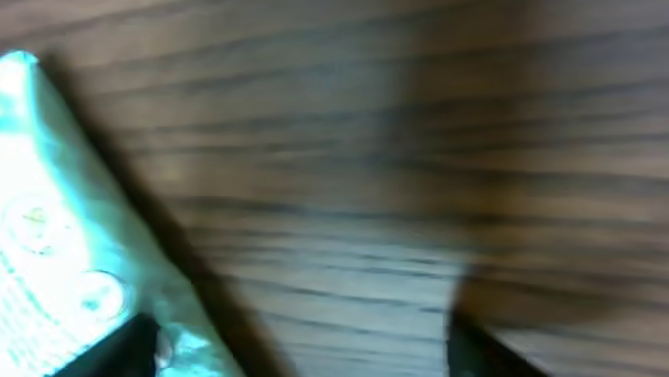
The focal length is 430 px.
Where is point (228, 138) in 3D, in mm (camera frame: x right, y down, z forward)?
(-22, -11, 88)

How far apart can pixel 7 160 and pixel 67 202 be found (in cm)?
1.3

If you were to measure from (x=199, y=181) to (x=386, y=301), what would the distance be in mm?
51

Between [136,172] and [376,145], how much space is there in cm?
5.6

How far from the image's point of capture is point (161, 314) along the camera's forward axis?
95 millimetres

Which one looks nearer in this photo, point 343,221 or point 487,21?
point 487,21

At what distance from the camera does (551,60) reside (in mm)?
72

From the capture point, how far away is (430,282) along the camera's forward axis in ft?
0.31

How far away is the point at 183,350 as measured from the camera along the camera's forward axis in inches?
3.91

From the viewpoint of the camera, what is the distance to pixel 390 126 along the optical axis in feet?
0.27

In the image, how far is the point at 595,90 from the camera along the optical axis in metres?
0.07

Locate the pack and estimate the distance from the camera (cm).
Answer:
(4, 250), 8.3 cm

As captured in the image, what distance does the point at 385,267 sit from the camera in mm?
95

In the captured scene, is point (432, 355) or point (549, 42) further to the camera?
point (432, 355)

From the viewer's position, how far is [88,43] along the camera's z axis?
0.278ft

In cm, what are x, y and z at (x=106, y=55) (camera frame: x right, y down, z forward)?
(-4.8, -2.8, 8.5)

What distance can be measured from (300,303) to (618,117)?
7.6 cm
